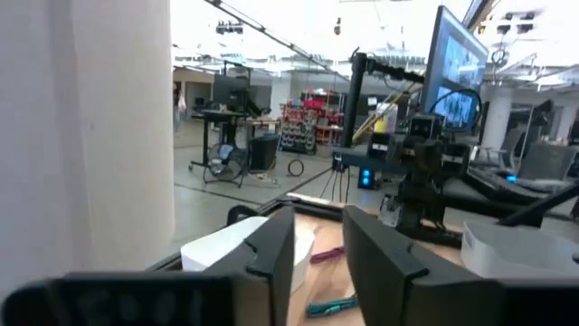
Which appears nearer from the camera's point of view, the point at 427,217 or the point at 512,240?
the point at 512,240

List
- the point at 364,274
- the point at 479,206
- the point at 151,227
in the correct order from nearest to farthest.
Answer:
the point at 364,274, the point at 151,227, the point at 479,206

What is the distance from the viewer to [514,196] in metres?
0.83

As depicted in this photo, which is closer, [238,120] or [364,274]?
[364,274]

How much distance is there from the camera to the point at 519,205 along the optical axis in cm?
81.2

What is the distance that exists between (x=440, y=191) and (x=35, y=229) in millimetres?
932

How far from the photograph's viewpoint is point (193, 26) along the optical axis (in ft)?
14.66

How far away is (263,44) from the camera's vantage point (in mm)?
4572

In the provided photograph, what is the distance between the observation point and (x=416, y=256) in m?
0.07

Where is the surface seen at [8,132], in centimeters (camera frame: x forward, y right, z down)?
(15.0, -14.7, -1.7)

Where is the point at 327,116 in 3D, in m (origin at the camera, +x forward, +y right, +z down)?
(4.312, 0.528, -0.731)

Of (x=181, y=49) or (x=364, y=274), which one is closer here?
(x=364, y=274)

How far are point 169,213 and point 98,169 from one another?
8.5 cm

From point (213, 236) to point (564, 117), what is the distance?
15.006 feet

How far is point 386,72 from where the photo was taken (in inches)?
44.45

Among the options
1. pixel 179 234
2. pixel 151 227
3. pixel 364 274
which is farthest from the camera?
pixel 179 234

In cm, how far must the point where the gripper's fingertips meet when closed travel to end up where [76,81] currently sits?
15.2

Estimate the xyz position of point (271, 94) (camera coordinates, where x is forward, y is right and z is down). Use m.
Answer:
(4.919, -0.338, -1.199)

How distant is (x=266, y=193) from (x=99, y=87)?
2.86 m

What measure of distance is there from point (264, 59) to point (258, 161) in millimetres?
1988

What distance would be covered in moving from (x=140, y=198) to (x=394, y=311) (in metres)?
0.19

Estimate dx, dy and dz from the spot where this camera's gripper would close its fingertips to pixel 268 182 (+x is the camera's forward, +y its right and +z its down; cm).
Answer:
(321.1, -27.8, 16.5)

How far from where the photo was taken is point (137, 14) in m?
0.19

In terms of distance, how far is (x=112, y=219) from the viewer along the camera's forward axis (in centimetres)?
18.7

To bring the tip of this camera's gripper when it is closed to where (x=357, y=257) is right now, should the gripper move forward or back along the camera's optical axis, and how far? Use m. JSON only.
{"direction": "back", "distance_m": 0.022}

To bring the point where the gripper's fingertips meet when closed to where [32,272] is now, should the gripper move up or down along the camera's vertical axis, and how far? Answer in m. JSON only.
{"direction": "down", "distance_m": 0.042}

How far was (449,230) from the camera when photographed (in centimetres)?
68.6
